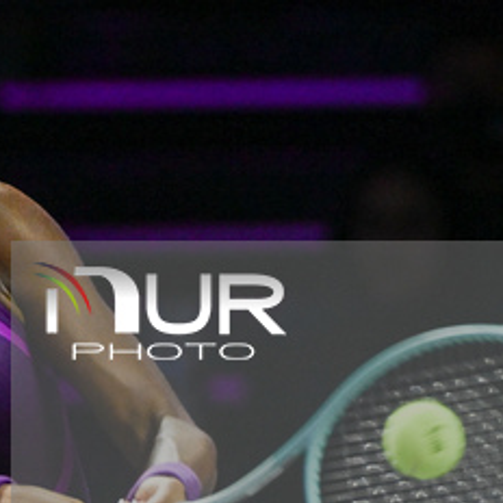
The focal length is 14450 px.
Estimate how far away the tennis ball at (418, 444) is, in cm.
1266.9
